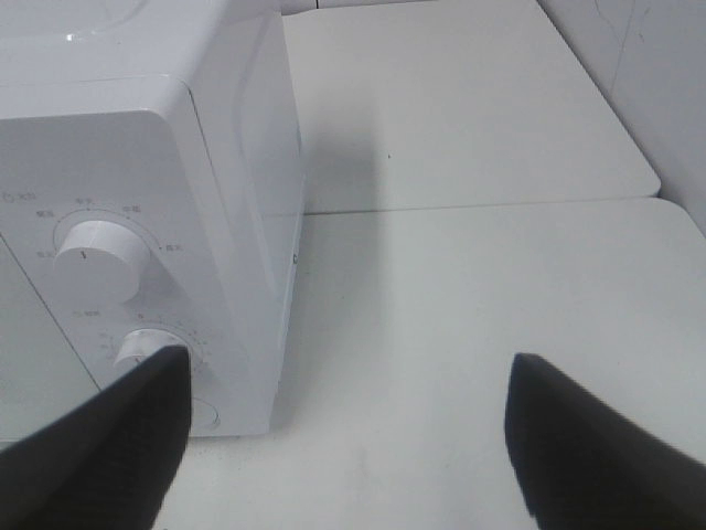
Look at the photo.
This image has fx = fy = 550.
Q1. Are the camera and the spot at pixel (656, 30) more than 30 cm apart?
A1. Yep

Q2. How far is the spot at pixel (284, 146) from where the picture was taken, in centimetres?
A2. 44.4

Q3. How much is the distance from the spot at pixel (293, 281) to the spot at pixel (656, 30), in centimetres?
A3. 42.6

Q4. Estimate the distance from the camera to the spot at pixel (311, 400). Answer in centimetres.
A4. 39.3

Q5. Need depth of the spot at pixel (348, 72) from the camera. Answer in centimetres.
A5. 75.5

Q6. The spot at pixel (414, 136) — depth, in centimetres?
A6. 63.1

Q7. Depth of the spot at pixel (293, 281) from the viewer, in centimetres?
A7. 45.4

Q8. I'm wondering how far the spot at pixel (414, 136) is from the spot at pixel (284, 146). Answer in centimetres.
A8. 23.0

